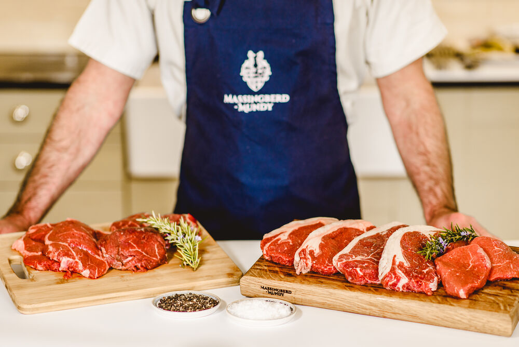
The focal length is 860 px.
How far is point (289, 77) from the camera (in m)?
1.778
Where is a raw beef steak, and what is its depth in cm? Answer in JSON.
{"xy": [138, 224], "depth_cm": 153.0}
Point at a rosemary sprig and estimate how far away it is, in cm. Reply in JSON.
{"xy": [178, 238], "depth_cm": 142.6}
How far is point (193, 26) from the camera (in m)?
1.788
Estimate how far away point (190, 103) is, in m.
1.839
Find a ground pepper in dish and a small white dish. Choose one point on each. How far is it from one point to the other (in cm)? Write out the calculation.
Ground pepper in dish: at (187, 302), depth ~ 125.7 cm
Small white dish: at (262, 320), depth ~ 120.6 cm
Gap across the image ~ 11.2 cm
Depth gap = 125.7 - 120.6 = 5.1 cm
Straight-line distance = sqrt(gap across the image**2 + depth gap**2) = sqrt(11.2**2 + 5.1**2) = 12.3 cm
